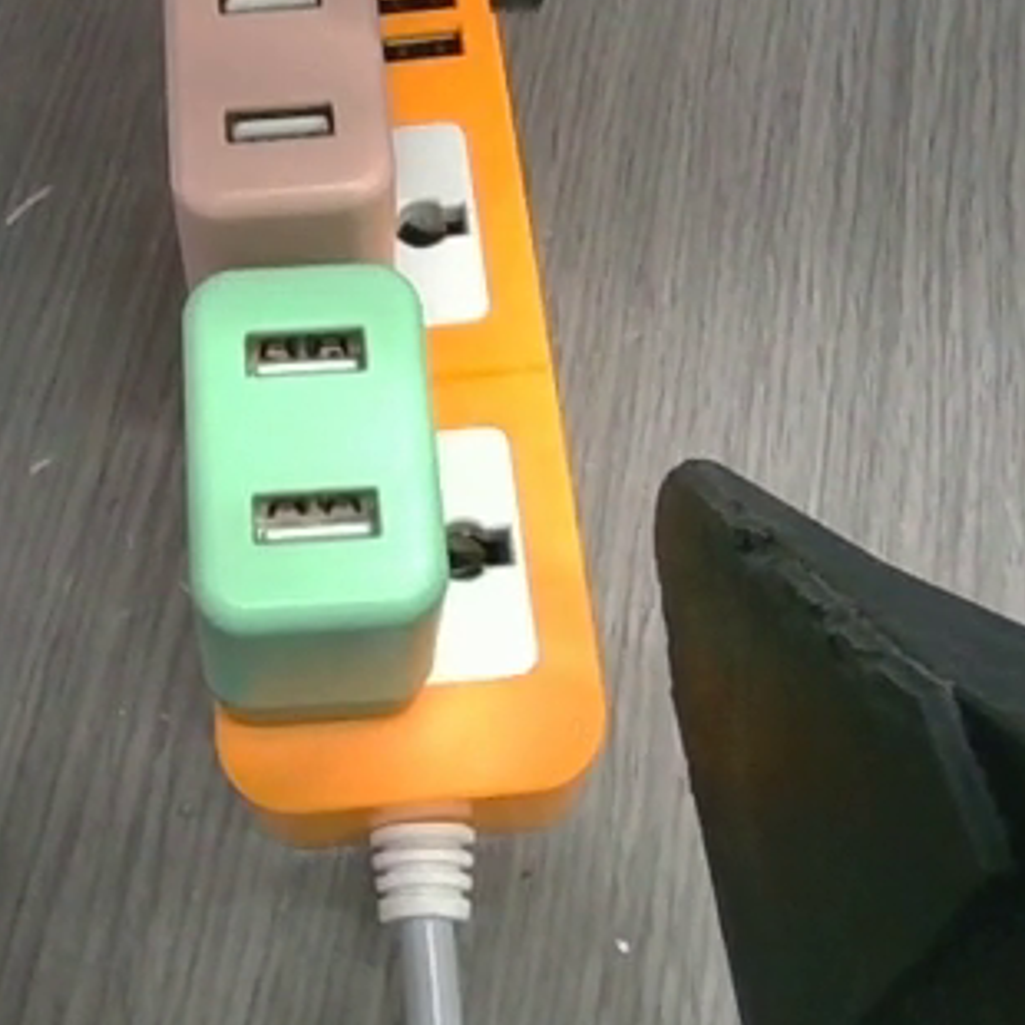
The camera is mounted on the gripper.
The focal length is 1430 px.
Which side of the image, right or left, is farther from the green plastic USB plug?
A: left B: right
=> B
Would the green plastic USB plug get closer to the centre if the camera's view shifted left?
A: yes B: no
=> A
